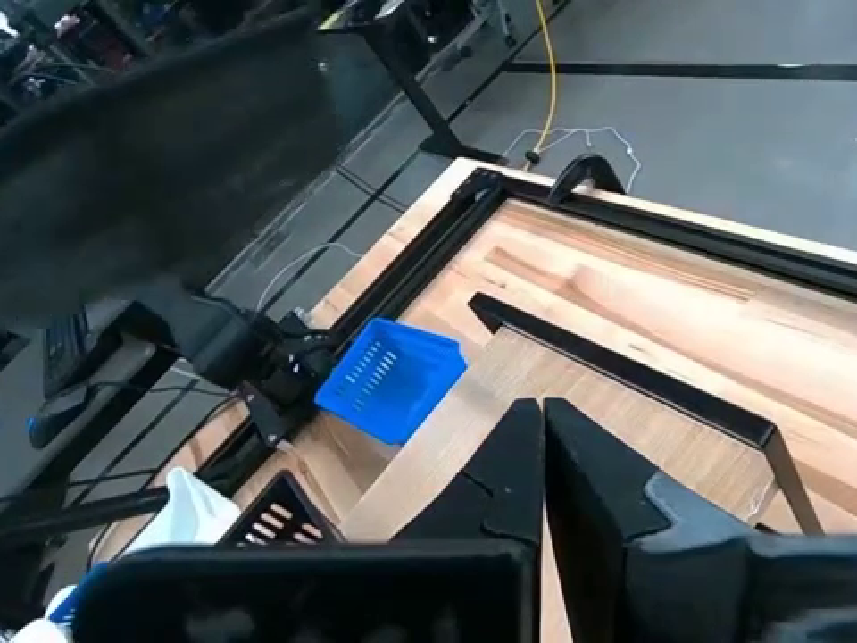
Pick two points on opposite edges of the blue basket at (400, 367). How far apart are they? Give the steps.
Physical size ≈ 12.7 cm
Edges: (358, 426), (426, 332)
Size in pixels = sqrt((426 - 358)^2 + (426 - 332)^2) = 116 px
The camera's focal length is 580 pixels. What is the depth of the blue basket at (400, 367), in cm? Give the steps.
Depth = focal length * physical size / size in pixels = 580 * 12.7 / 116 = 63.5 cm
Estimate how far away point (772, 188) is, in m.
1.813
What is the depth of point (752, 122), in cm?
205.1
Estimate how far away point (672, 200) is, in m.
2.018
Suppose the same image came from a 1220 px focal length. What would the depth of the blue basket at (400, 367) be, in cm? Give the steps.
Depth = focal length * physical size / size in pixels = 1220 * 12.7 / 116 = 133.6 cm
